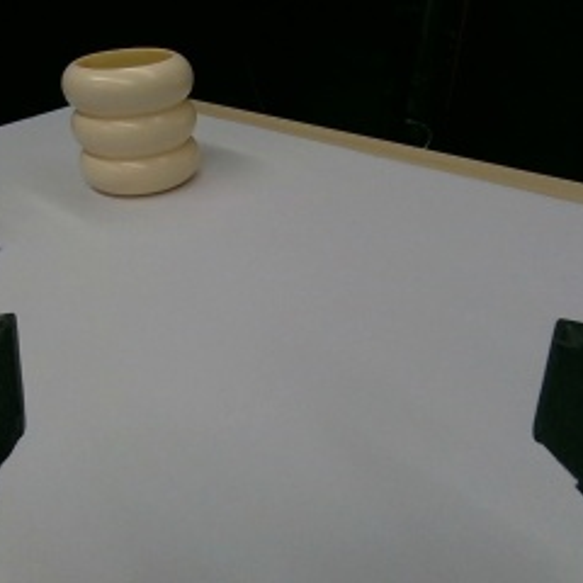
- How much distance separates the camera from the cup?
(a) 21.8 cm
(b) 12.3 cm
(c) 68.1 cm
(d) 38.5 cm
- d
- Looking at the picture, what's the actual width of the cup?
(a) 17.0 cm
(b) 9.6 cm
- b
